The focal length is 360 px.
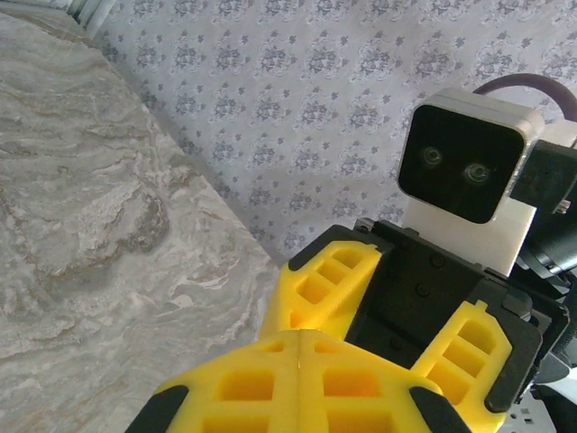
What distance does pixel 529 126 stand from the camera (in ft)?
0.395

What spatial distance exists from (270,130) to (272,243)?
238mm

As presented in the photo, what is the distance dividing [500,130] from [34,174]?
493mm

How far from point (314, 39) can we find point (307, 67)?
44mm

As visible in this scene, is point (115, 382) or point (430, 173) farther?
point (115, 382)

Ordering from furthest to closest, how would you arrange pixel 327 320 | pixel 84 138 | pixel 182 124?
pixel 182 124 > pixel 84 138 > pixel 327 320

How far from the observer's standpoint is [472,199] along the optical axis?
14.2 centimetres

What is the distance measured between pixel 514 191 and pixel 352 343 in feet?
0.328

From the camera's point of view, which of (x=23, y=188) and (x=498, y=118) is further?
(x=23, y=188)

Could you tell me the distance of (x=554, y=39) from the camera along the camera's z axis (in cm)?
49.1

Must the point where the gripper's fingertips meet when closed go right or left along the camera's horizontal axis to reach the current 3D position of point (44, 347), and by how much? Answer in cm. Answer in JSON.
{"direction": "left", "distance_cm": 24.6}

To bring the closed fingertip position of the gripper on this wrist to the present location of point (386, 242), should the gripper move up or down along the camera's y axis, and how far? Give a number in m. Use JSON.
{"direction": "up", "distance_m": 0.024}

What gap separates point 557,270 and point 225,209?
1.819 feet

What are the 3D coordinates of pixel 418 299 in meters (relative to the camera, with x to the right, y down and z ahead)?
(0.057, 0.038, 0.160)

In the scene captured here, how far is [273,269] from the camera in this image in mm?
690

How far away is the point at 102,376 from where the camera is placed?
37.0cm

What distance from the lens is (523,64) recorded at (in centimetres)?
51.2

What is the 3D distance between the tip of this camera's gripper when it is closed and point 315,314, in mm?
27

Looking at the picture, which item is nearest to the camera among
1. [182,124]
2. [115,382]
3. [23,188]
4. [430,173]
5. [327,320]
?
[327,320]

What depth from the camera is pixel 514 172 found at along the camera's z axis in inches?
4.99

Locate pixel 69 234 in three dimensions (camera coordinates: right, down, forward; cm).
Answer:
(-26.9, 2.2, 42.2)

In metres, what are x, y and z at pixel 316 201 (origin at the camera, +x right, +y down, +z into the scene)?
(0.047, -0.030, 0.693)

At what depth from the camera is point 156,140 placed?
2.056 feet

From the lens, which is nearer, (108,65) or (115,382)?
(115,382)

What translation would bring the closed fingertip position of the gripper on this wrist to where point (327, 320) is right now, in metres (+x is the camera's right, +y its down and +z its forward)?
(0.011, 0.001, 0.030)

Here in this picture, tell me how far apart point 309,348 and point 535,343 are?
8.7 centimetres

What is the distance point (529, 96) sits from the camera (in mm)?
521
